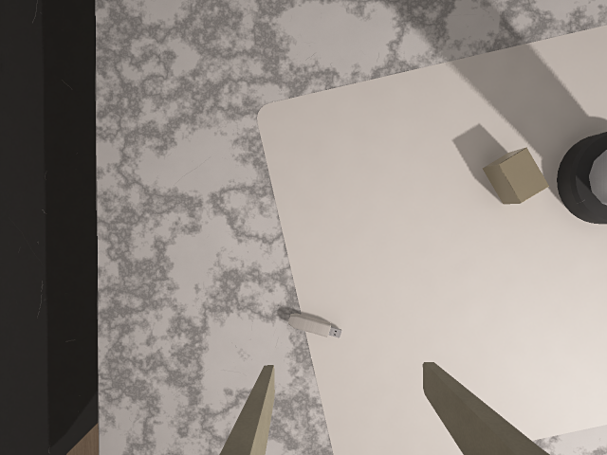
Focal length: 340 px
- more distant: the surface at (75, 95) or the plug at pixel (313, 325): the surface at (75, 95)
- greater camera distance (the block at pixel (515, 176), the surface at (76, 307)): the surface at (76, 307)
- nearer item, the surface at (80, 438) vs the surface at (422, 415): the surface at (422, 415)
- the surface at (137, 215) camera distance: 343 mm
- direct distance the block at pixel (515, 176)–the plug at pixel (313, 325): 237 mm
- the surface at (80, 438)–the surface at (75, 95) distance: 472 mm
